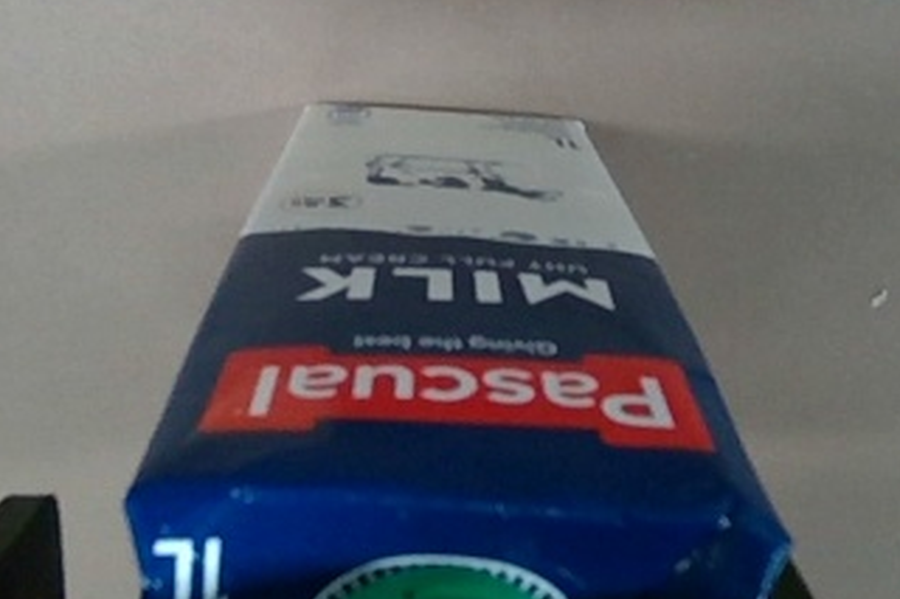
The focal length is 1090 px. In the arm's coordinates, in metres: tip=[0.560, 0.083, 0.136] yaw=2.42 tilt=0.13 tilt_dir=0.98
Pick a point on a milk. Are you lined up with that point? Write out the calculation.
Milk: at (442, 521)
Spot straight below the gripper: (403, 264)
Offset right in the image ≈ 0.009 m
Offset up in the image ≈ 0.036 m (measured in the arm's xy plane; from this camera angle, the point appears below the landing spot)
Image right, in the arm's axes = (cos(yaw), sin(yaw)) = (cos(2.42), sin(2.42)) = (-0.751, 0.661)
Image up, in the arm's axes = (-sin(yaw), cos(yaw)) = (-0.661, -0.751)
Move = offset right × image right + offset up × image up = 0.009 × (-0.751, 0.661) + 0.036 × (-0.661, -0.751) = (-0.031, -0.021) m
Goal = tip + move = (0.560, 0.083) + (-0.031, -0.021) = (0.529, 0.062) m
Distance to move = √((-0.031)² + (-0.021)²) = 0.037 m
Lined up (within 0.02 m)? 0.037 ≥ 0.02, so no
